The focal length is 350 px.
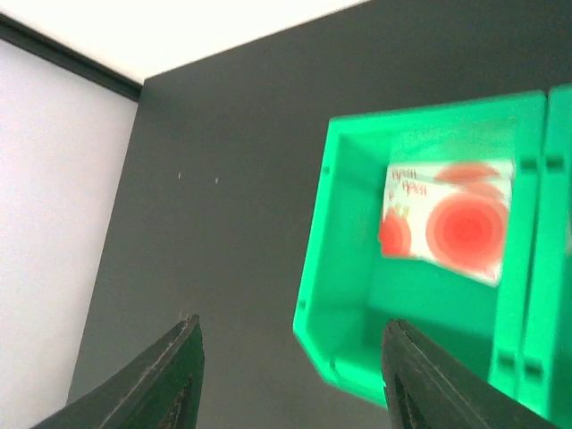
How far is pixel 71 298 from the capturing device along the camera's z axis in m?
0.629

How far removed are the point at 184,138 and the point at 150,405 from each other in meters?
0.481

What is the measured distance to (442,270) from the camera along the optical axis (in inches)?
9.58

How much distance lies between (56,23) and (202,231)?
40.5cm

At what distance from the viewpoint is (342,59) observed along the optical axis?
346 mm

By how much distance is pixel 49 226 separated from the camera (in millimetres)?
597

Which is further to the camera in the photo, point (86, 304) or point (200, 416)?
point (86, 304)

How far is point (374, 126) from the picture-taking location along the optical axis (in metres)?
0.217

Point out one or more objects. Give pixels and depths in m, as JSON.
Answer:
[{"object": "red-blotch card", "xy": [447, 219], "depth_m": 0.241}]

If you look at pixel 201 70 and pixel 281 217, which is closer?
pixel 281 217

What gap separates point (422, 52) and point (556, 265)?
0.216 m

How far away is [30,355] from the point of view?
590 mm

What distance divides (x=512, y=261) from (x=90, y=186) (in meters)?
0.670

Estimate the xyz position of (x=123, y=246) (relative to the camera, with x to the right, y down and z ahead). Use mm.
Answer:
(-255, 49, 559)

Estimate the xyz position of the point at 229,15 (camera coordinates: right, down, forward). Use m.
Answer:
(-0.065, -0.246, 0.426)

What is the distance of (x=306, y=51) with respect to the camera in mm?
383

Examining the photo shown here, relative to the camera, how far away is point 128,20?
480 millimetres

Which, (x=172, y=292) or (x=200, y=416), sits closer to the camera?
(x=200, y=416)
